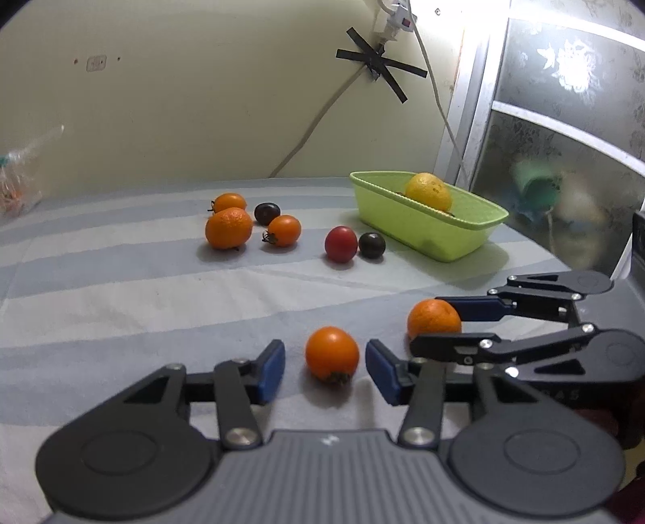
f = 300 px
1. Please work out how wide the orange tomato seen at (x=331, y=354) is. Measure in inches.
Approximately 1.1 inches.
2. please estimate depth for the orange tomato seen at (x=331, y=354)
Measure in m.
Approximately 0.141 meters.
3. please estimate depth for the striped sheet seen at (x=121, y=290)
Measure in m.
Approximately 0.183 meters.
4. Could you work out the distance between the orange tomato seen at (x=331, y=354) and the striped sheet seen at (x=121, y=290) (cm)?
Approximately 16.3 centimeters.
